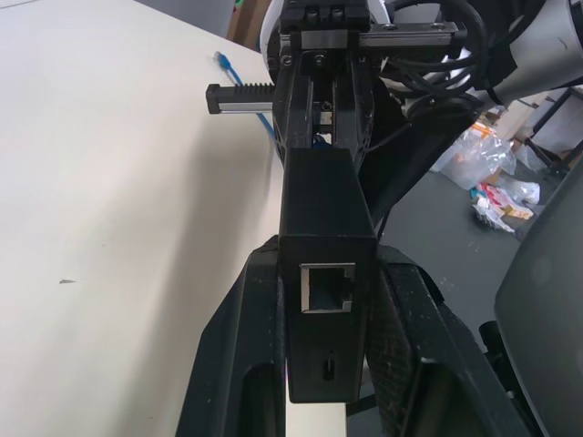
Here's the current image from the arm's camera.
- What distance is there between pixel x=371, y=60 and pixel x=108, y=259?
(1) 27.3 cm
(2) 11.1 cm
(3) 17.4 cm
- (3)
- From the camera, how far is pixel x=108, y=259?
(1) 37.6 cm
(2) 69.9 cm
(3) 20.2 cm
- (3)
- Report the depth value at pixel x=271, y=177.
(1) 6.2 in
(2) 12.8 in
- (2)
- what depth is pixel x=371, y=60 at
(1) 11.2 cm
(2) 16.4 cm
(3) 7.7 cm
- (2)
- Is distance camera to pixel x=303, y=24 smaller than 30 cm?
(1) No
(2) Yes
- (2)
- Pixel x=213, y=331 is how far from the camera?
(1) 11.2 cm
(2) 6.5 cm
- (2)
